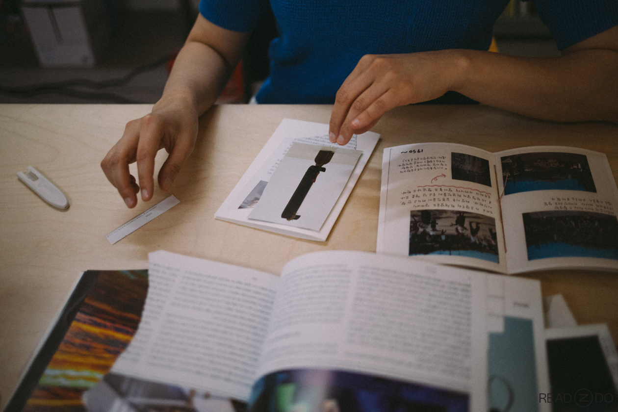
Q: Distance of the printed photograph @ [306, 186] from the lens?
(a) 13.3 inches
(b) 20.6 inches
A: b
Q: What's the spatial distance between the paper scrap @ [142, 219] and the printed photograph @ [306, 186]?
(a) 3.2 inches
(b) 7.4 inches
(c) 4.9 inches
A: b
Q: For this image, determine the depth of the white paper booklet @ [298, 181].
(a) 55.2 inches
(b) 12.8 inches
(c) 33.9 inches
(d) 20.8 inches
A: d
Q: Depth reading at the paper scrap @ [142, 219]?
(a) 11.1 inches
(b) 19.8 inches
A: b
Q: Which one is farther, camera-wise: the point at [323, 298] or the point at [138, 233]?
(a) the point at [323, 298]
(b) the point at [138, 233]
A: b
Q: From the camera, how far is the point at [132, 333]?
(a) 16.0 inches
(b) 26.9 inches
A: a
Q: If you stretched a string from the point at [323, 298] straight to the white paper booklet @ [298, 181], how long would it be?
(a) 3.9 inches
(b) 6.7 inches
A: b
